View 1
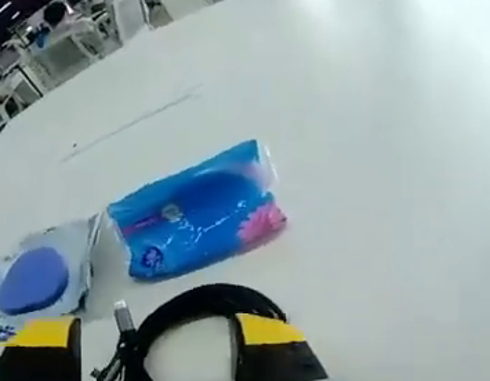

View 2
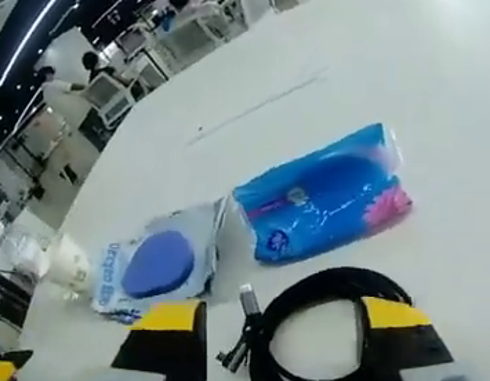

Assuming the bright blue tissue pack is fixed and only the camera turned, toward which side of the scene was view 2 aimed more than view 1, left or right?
left
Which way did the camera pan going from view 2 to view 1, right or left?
right
